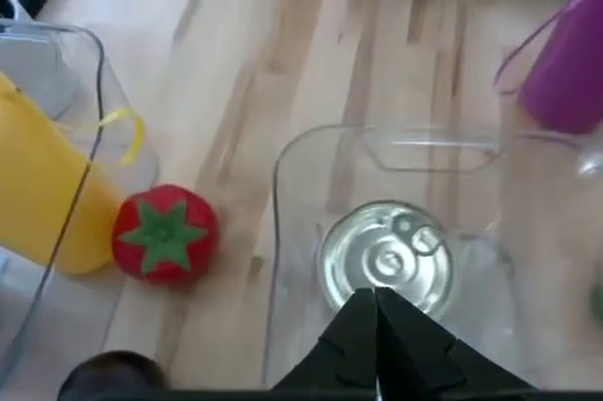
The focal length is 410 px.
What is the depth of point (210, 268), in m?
0.293
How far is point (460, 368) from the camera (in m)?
0.064
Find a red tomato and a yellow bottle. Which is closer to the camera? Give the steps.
Red tomato: pixel (166, 223), depth ≈ 24.5 cm
Yellow bottle: pixel (6, 163), depth ≈ 18.9 cm
Depths: 18.9 < 24.5
Closer: yellow bottle
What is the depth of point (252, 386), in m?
0.262
